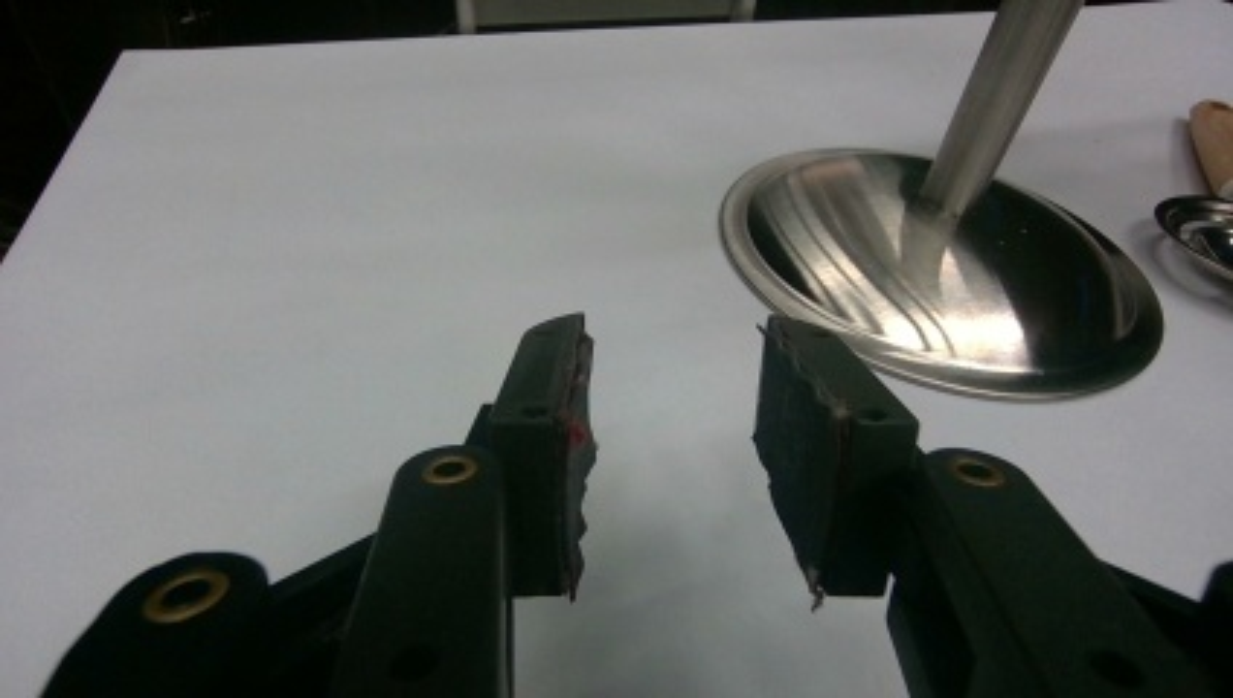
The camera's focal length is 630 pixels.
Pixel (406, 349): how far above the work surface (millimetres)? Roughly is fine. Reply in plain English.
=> It's 0 mm up.
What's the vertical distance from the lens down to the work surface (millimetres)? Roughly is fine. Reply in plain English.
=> The camera is at 125 mm.
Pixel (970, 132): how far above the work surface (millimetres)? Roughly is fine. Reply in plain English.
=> It's 46 mm up.
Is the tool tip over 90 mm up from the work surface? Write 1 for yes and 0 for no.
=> 0
